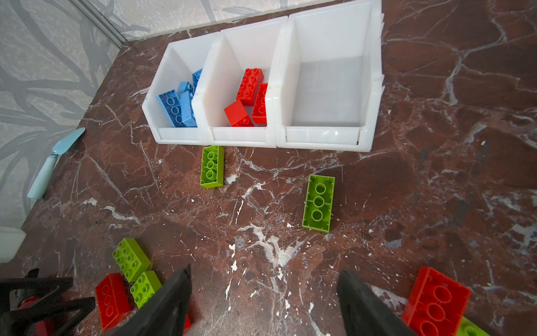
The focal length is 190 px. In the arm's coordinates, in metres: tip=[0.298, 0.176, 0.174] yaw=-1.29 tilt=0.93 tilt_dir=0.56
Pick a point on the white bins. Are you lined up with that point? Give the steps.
White bins: pixel (238, 136)
Where the gripper would land if lowered vertically: (304, 265)
Error right in the picture ≈ -0.081 m
Error up in the picture ≈ 0.168 m
Picture right, in the arm's axes = (cos(yaw), sin(yaw)) = (cos(-1.29), sin(-1.29)) = (0.277, -0.961)
Picture up, in the arm's axes = (-sin(yaw), cos(yaw)) = (0.961, 0.277)
Move = error right × picture right + error up × picture up = -0.081 × (0.277, -0.961) + 0.168 × (0.961, 0.277) = (0.139, 0.124) m
New position = tip + move = (0.298, 0.176) + (0.139, 0.124) = (0.437, 0.300) m
Length of the move = √(0.139² + 0.124²) = 0.186 m
Lined up (within 0.02 m)? 0.186 ≥ 0.02, so no
